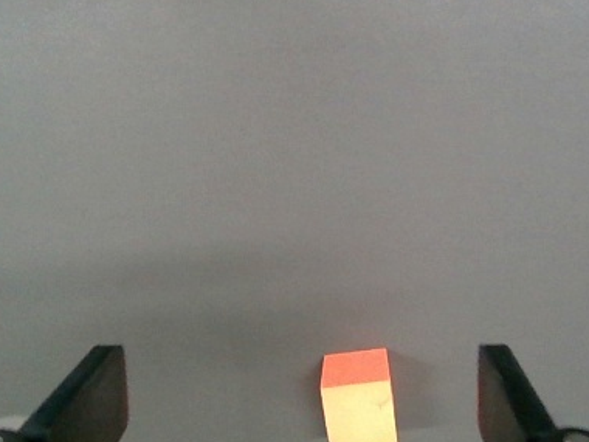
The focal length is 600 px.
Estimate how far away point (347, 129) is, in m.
0.538
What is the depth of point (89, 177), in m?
0.556
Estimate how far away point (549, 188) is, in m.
0.537
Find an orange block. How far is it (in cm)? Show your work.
Location: (358, 399)
Edge pixels: (322, 405), (393, 396)
Apparent size = sqrt((393 - 322)^2 + (405 - 396)^2) = 72 px
True size ≈ 6.1 cm
Distance from the camera = focal length * true size / apparent size = 600 * 6.1 / 72 = 50.8 cm
